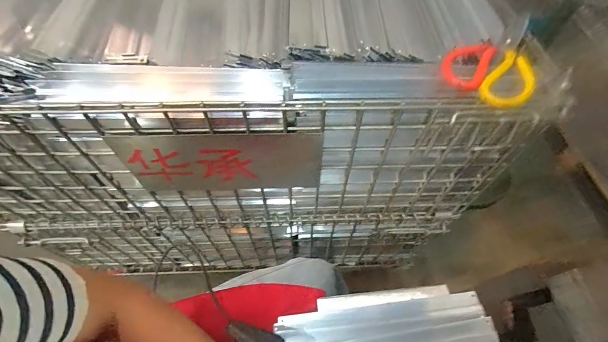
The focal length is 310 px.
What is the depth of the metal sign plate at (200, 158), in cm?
50.0
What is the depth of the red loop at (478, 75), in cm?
40.9
